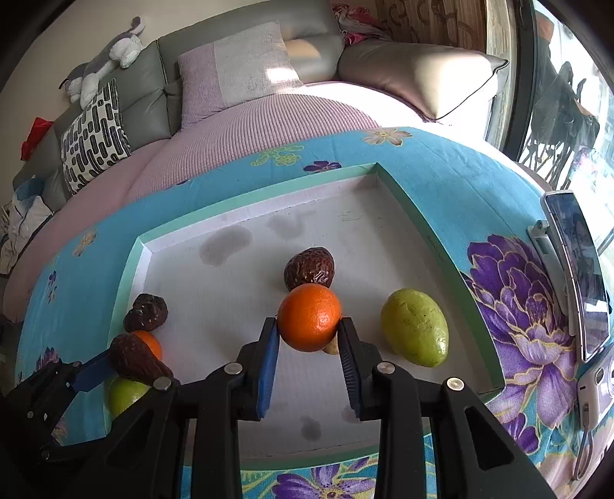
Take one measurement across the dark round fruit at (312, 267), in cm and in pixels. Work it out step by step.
Physical size ≈ 3.6 cm
Opposite edges: (284, 270), (334, 266)
Apparent size = √((334 − 284)² + (270 − 266)²) = 50 px
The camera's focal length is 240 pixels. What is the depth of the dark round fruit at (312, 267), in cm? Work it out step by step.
Depth = focal length × physical size ÷ apparent size = 240 × 3.6 ÷ 50 = 17.3 cm
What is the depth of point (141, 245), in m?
0.235
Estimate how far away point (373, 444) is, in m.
0.111
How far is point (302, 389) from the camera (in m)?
0.141
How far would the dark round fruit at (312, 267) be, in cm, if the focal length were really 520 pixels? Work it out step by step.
Depth = focal length × physical size ÷ apparent size = 520 × 3.6 ÷ 50 = 37.4 cm
